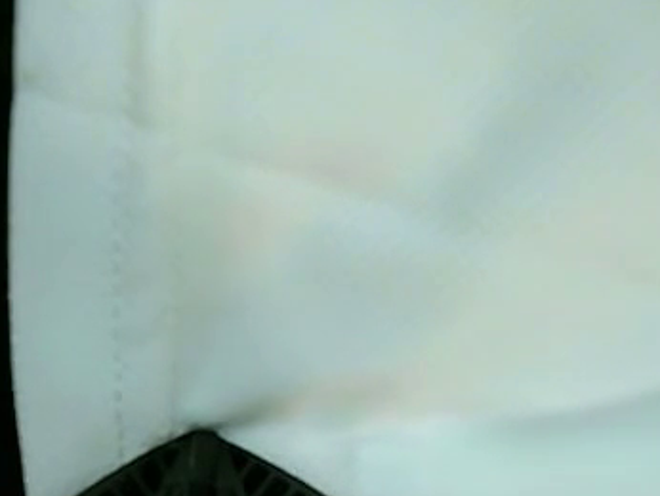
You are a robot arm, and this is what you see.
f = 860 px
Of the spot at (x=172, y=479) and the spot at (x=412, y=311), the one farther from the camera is the spot at (x=412, y=311).
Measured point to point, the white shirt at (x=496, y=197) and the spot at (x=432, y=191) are 12 millimeters apart.
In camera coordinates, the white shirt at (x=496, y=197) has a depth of 153 millimeters.
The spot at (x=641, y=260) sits 156 millimeters from the camera.
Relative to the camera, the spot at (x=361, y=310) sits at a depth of 149 millimeters.
